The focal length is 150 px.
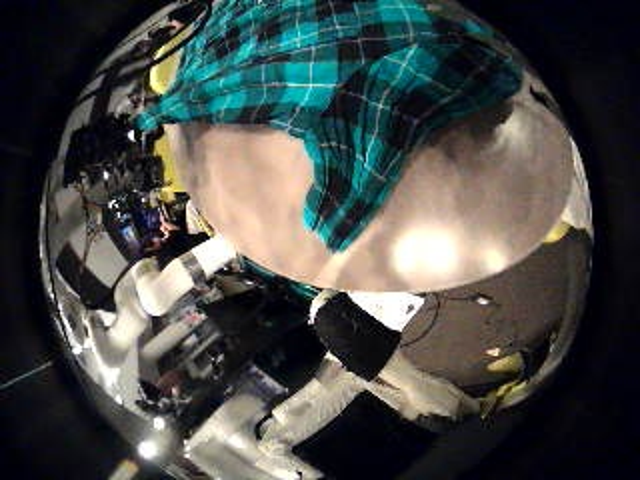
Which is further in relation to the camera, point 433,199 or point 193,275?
point 193,275

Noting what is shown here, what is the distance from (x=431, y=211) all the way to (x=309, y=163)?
113mm

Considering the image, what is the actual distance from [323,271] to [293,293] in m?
0.240

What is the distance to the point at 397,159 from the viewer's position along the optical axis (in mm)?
90

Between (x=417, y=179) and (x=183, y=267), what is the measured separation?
1.638ft

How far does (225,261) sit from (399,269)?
0.461 m

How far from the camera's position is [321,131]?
104 mm

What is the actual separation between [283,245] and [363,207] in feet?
0.422

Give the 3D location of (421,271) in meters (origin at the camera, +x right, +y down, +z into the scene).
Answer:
(0.100, 0.033, 0.122)

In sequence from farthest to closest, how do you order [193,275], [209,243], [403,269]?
[209,243], [193,275], [403,269]

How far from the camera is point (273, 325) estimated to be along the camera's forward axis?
321 mm

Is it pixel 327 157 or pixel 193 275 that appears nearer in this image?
pixel 327 157

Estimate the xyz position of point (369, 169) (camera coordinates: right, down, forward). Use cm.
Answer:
(4.0, -5.0, 10.3)

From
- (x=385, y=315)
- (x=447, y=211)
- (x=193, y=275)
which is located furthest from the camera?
(x=193, y=275)

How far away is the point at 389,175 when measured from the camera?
3.92 inches

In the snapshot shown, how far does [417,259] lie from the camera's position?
0.120 meters

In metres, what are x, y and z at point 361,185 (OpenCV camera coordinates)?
(0.036, -0.040, 0.112)

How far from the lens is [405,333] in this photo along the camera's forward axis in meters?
1.178

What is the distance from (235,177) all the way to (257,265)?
0.296 meters

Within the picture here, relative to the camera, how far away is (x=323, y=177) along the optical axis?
4.84 inches

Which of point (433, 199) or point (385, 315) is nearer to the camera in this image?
point (433, 199)

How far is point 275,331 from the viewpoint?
31.1 centimetres

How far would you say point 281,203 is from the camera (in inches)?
6.88
